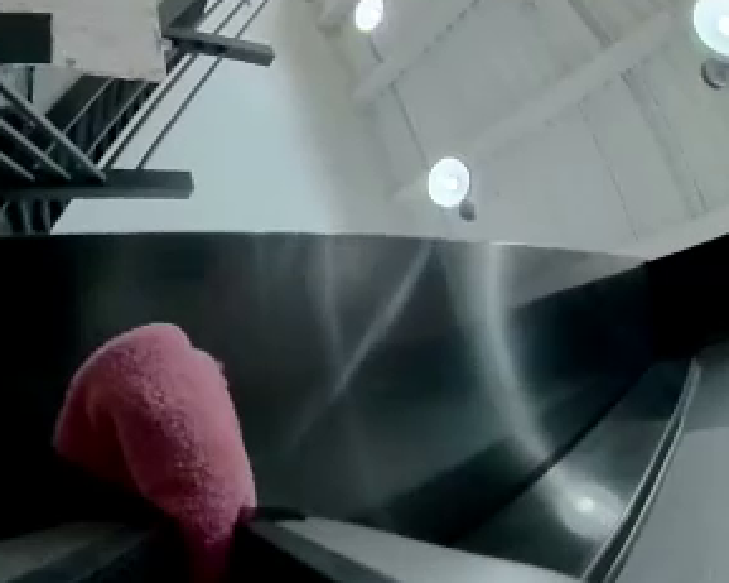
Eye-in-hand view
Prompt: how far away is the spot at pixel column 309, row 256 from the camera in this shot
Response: 0.22 m

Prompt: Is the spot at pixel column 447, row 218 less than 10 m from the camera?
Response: yes

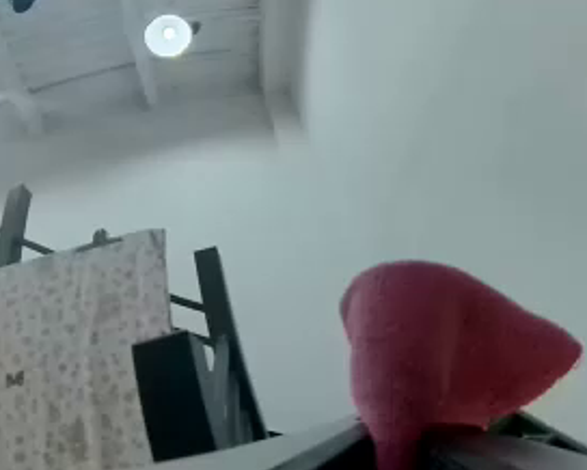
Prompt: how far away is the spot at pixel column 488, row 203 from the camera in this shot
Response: 1.20 m

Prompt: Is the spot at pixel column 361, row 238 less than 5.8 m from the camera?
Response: yes

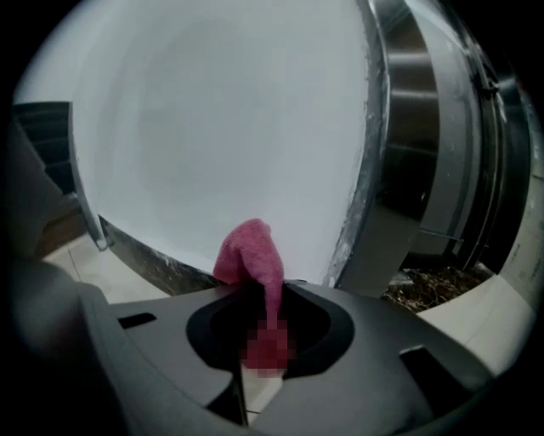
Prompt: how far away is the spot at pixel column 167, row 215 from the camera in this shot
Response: 0.16 m

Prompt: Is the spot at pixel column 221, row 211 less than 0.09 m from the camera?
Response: no

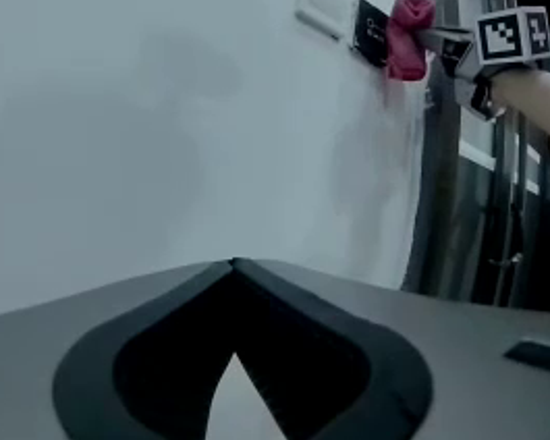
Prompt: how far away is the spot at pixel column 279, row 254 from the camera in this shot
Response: 0.38 m

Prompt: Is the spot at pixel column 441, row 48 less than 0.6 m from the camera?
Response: yes

